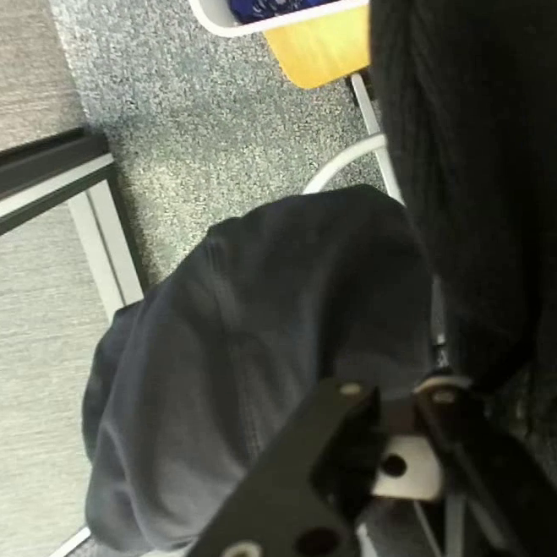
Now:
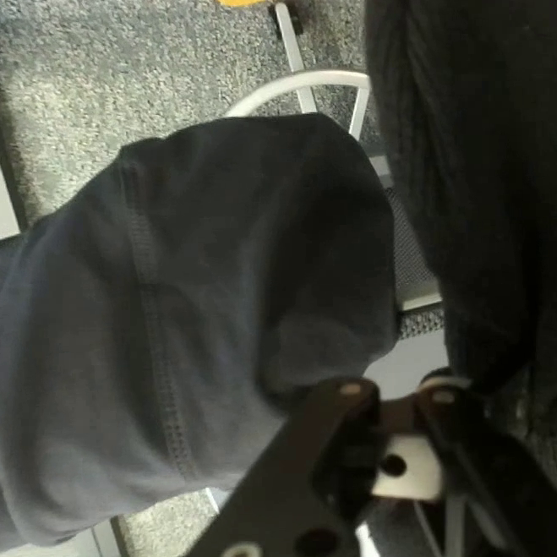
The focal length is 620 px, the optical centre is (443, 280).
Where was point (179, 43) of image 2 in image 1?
[270, 120]
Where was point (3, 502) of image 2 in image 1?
[132, 511]
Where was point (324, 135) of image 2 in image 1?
[371, 203]
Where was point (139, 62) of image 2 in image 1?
[237, 140]
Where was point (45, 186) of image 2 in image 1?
[163, 257]
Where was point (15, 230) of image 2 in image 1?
[140, 296]
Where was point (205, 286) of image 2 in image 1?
[276, 331]
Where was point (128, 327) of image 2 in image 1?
[218, 368]
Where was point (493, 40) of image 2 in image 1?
moved
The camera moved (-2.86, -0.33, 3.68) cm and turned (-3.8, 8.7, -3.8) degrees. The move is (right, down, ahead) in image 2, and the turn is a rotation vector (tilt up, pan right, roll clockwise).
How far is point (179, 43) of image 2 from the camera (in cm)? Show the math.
In image 1: (270, 120)
Lens distortion: small
With the camera's turn undone = (270, 120) rotated by (3.8, -8.7, 3.8) degrees = (172, 50)
Shift in x = 172 − 179 = -7 px, too small to triangulate
Depth by eye ≈ 118.9 cm
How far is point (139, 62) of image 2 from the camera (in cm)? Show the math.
In image 1: (237, 140)
Lens distortion: small
With the camera's turn undone = (237, 140) rotated by (3.8, -8.7, 3.8) degrees = (133, 67)
Shift in x = 133 − 139 = -6 px, too small to triangulate
Depth by eye ≈ 119.0 cm
